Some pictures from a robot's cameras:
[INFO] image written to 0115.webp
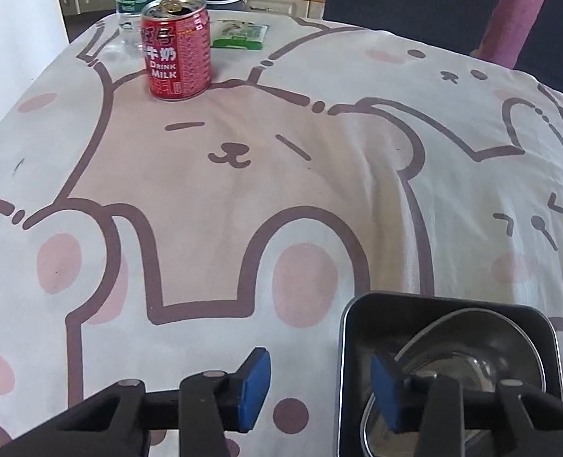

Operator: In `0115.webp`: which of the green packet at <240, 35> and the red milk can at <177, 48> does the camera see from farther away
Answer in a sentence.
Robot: Of the two, the green packet at <240, 35> and the red milk can at <177, 48>, the farther is the green packet.
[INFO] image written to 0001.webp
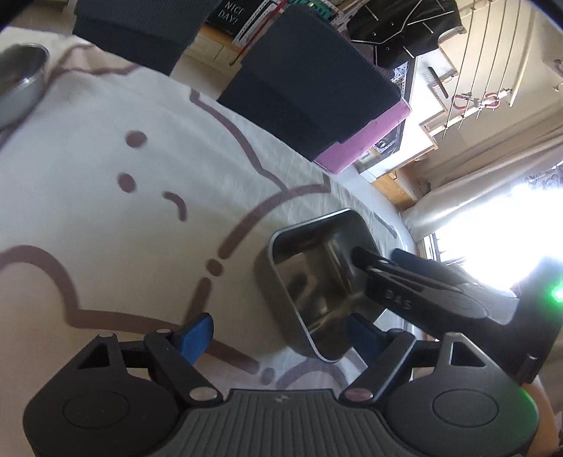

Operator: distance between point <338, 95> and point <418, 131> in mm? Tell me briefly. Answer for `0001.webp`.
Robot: The distance from point <338, 95> to point <418, 131> is 1429 millimetres.
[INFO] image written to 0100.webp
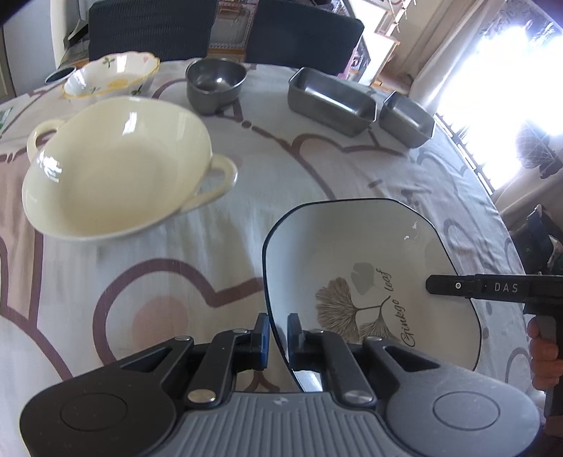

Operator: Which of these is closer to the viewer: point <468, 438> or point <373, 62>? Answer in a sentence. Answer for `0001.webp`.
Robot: Comparing how far point <468, 438> and point <373, 62> are from the camera, the nearer is point <468, 438>.
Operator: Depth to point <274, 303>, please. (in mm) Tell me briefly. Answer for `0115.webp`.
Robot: Looking through the camera, point <274, 303> is about 247 millimetres away.
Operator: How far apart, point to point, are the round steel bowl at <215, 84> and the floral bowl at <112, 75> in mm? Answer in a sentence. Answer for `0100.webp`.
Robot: A straight line from the round steel bowl at <215, 84> to the floral bowl at <112, 75> would be 177 millimetres long.
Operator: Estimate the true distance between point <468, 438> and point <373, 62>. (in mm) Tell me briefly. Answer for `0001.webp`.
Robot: Going straight from point <468, 438> to point <373, 62> covers 1739 millimetres.
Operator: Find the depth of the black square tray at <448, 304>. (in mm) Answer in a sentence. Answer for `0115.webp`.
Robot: The camera is separated from the black square tray at <448, 304> by 188 millimetres.
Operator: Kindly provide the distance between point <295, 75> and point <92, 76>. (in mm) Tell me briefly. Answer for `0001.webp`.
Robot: Going straight from point <295, 75> to point <92, 76> covers 555 millimetres.
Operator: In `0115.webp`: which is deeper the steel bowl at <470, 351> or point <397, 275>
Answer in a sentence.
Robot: From the camera's viewpoint, the farther of the steel bowl at <470, 351> and point <397, 275> is point <397, 275>.
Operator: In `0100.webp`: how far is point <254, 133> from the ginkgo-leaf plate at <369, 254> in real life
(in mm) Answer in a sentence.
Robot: Measured in 3D, the distance from the ginkgo-leaf plate at <369, 254> to point <254, 133> is 208 millimetres.
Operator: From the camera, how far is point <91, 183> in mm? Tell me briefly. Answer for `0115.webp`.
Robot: Point <91, 183> is at a depth of 297 millimetres.
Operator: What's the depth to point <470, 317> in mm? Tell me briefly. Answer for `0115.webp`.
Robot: Point <470, 317> lies at roughly 183 millimetres from the camera.
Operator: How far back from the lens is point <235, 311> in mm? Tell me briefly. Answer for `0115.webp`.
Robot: The z-distance from the camera to point <235, 311> is 242 millimetres.
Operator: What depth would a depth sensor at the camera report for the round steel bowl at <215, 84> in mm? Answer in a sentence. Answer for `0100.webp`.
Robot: Looking through the camera, the round steel bowl at <215, 84> is about 351 millimetres away.
